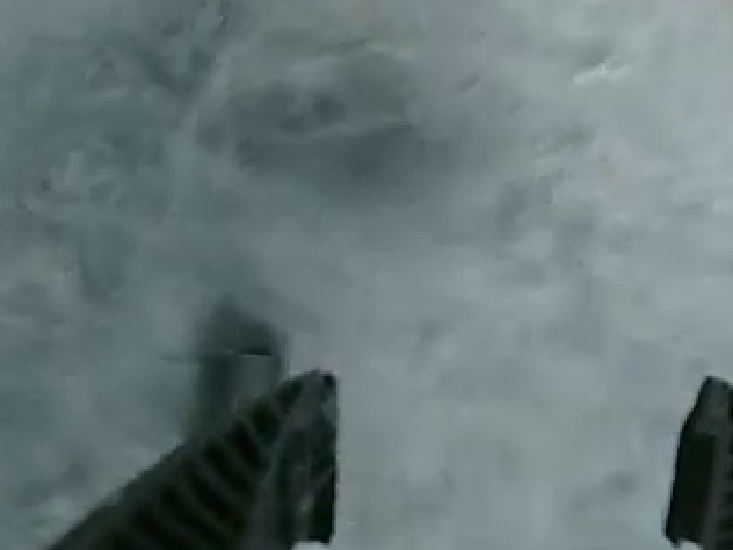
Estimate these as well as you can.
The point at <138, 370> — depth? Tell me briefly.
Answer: I'd estimate 23.0 centimeters.
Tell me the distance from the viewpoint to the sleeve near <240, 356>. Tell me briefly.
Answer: About 22.5 centimeters.
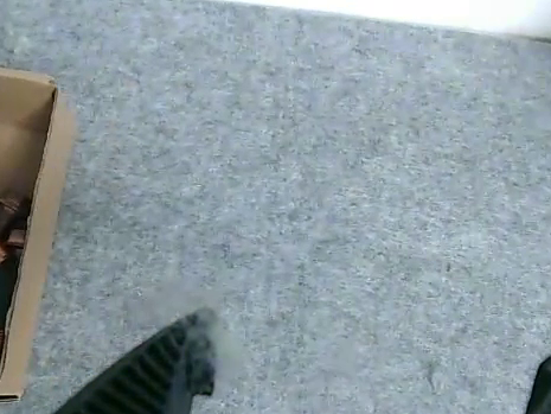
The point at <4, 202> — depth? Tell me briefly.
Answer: I'd estimate 27.8 centimeters.
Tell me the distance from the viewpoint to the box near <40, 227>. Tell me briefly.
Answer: About 26.0 centimeters.
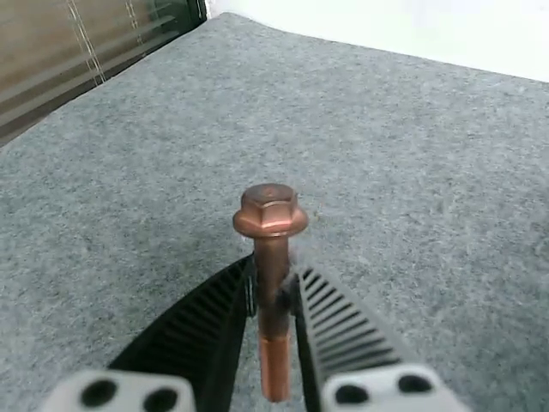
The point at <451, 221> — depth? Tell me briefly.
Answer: I'd estimate 28.4 centimeters.
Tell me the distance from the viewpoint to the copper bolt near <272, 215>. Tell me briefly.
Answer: About 10.4 centimeters.
